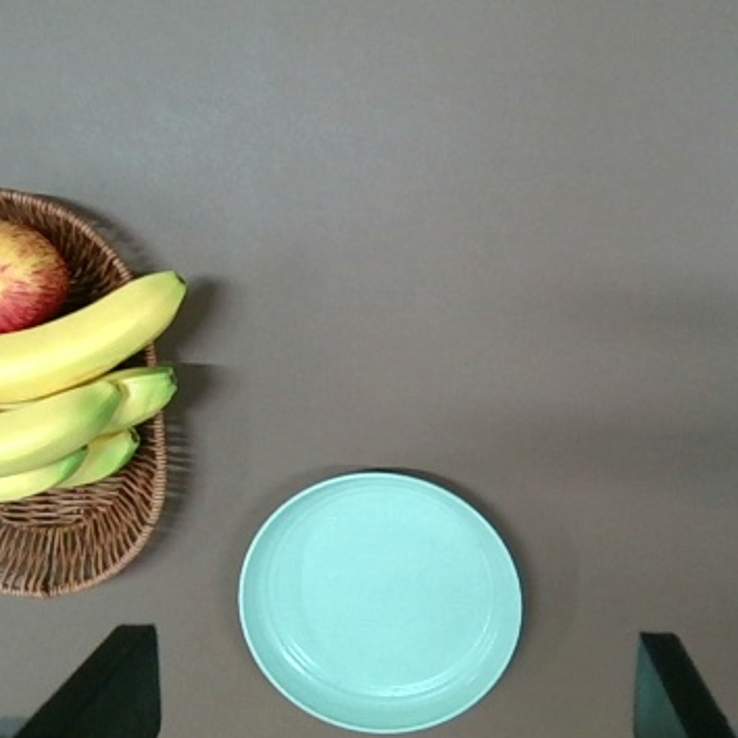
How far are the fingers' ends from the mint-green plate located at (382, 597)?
17.1 inches.
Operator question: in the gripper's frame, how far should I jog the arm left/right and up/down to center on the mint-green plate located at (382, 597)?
Left by 1.6 inches / down by 5.4 inches.
